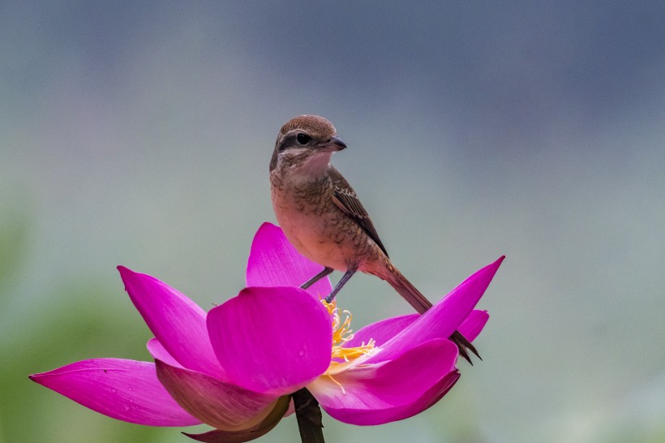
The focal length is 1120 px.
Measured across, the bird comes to 5 cm.
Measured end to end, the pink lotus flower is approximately 21 cm.
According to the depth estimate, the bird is 72 cm from the camera.
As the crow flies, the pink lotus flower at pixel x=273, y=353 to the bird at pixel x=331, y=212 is 22 cm.
